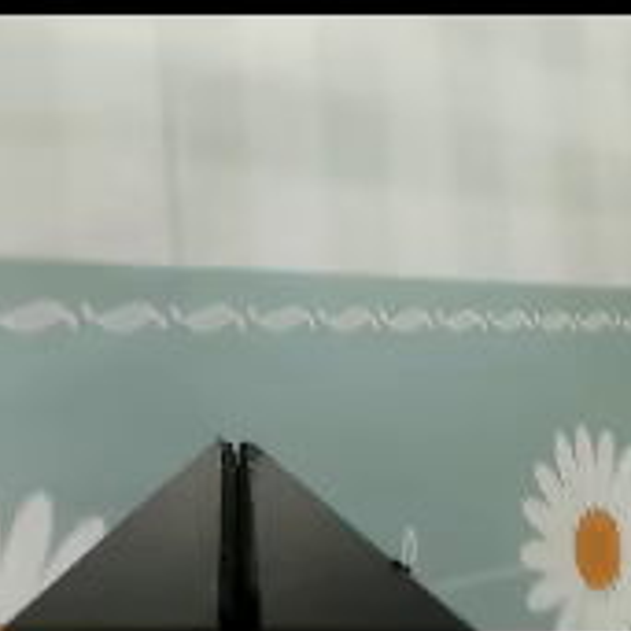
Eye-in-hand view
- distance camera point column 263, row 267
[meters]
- Roughly 0.347 meters
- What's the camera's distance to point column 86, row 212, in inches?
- Roughly 11.9 inches
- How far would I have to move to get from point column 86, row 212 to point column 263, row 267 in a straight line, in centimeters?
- Roughly 7.6 centimeters
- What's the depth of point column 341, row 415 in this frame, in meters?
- Roughly 0.362 meters
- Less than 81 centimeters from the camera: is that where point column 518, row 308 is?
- Yes
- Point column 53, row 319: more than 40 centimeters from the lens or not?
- No
